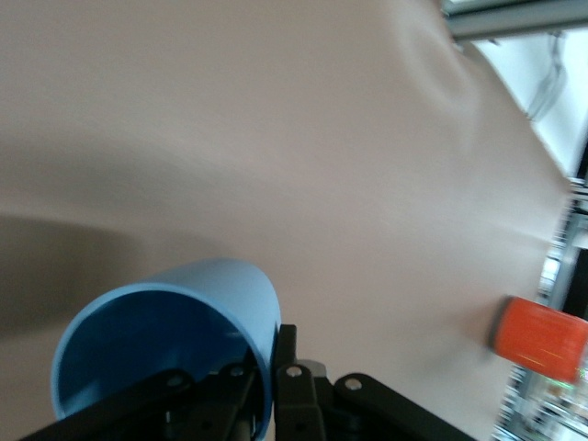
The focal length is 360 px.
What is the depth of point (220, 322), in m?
0.222
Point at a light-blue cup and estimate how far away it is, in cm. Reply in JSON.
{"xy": [193, 319], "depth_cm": 21.1}
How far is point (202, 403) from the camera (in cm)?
9.5
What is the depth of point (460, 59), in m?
0.520
